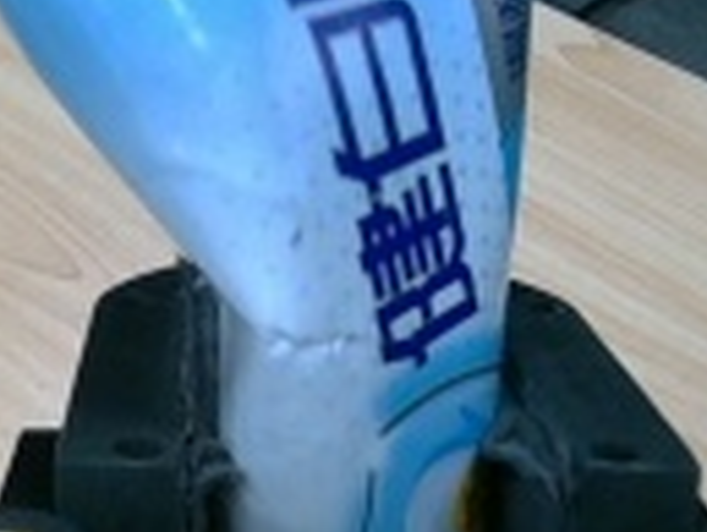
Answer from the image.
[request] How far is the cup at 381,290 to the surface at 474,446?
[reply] Can't see any cup
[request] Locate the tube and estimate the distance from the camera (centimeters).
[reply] 304,85, 7.5cm
